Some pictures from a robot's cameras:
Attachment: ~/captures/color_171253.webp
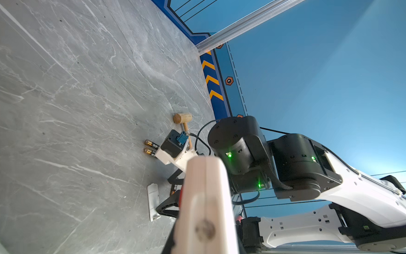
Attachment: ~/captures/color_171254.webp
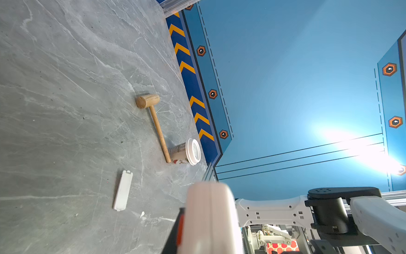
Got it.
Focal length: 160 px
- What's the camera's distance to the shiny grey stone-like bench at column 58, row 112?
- 212 mm
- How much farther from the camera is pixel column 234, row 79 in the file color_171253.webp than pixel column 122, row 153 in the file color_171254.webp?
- 519 mm
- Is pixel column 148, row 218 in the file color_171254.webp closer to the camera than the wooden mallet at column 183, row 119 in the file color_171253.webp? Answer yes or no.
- yes
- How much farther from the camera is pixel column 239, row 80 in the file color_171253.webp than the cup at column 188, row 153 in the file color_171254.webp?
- 384 mm
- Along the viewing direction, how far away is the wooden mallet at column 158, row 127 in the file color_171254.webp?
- 412 mm
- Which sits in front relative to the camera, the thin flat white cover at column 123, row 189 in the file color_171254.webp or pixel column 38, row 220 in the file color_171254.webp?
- pixel column 38, row 220 in the file color_171254.webp
